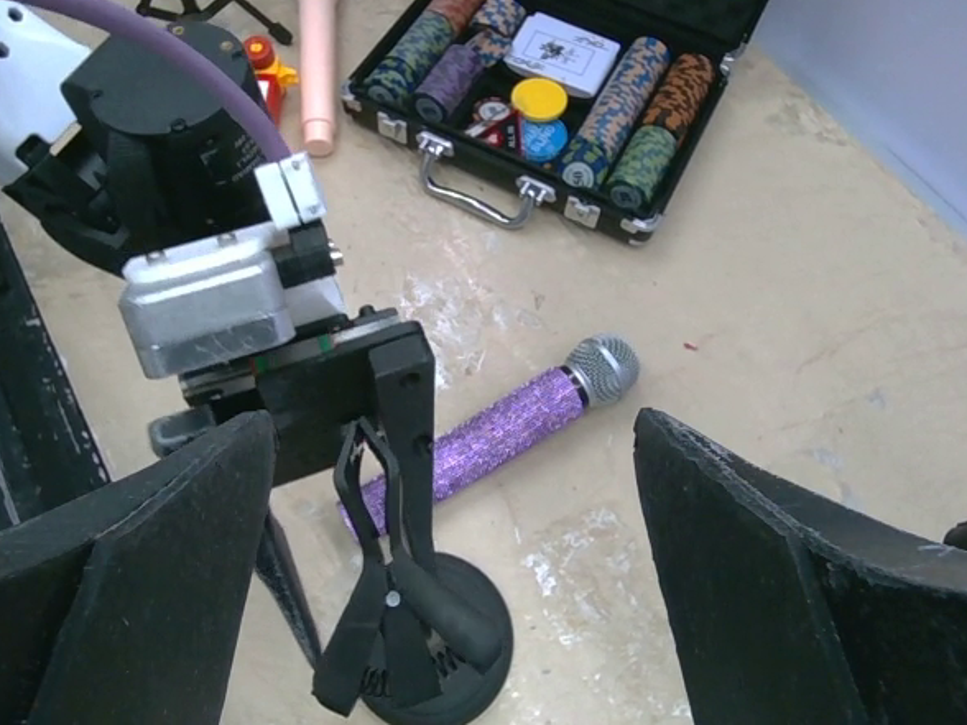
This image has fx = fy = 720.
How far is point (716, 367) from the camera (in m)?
0.559
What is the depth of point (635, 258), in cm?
60.0
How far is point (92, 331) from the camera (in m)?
0.560
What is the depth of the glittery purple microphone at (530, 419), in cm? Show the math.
True size ≈ 3.9 cm
Opposite edges: (514, 391), (542, 440)
Apparent size = √((542 - 514)² + (440 - 391)²) = 56 px
Distance = focal length × true size / apparent size = 720 × 3.9 / 56 = 50.1 cm
